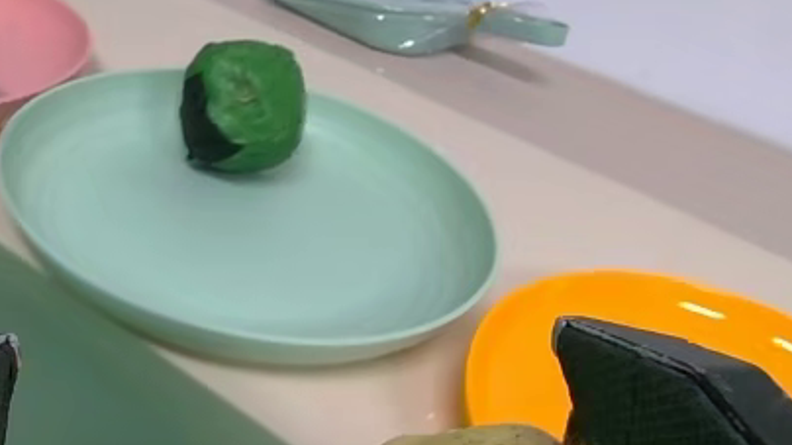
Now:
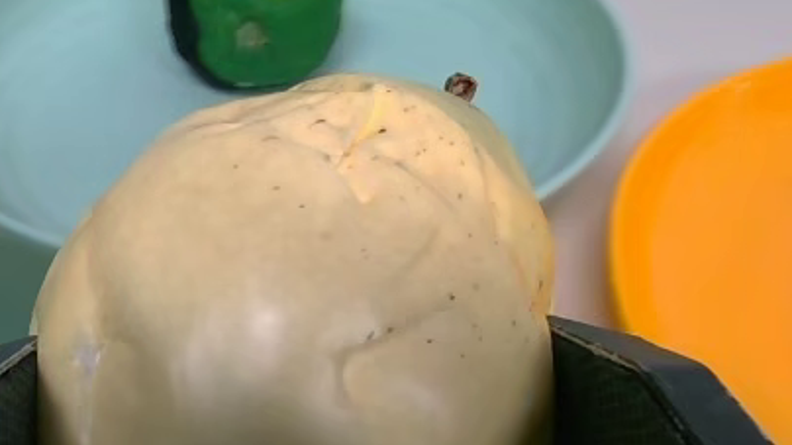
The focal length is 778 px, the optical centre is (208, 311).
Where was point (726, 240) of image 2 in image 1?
[540, 377]
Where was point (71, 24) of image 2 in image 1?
[107, 134]
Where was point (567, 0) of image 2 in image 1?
[465, 202]
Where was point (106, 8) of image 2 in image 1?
[135, 129]
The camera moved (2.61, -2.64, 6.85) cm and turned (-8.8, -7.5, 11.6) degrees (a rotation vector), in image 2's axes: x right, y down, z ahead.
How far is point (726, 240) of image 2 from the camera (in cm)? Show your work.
Match in image 1: (540, 377)
Lens distortion: small
Without the rotation = (540, 377) rotated by (8.8, 7.5, -11.6) degrees = (665, 174)
Parallax in y = 174 − 240 = -66 px
Pixels from centre = 174 − 311 = -137 px
Depth = (focal length × move down − pixels from centre × move ahead) ÷ parallax = (778 × (-2.64) − (-137) × 6.85) ÷ (-66) = (-2053.92 − (-938.45)) ÷ (-66) = -1115.47 ÷ (-66) = 16.9 cm
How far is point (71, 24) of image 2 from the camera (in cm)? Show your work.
Match in image 1: (107, 134)
Lens distortion: small
Without the rotation = (107, 134) rotated by (8.8, 7.5, -11.6) degrees = (160, 21)
Parallax in x = 160 − 71 = 89 px
Pixels from centre = 160 − 208 = -48 px
Depth = (focal length × move right − pixels from centre × move ahead) ÷ parallax = (778 × 2.61 − (-48) × 6.85) ÷ 89 = (2030.58 − (-328.8)) ÷ 89 = 2359.38 ÷ 89 = 26.5 cm
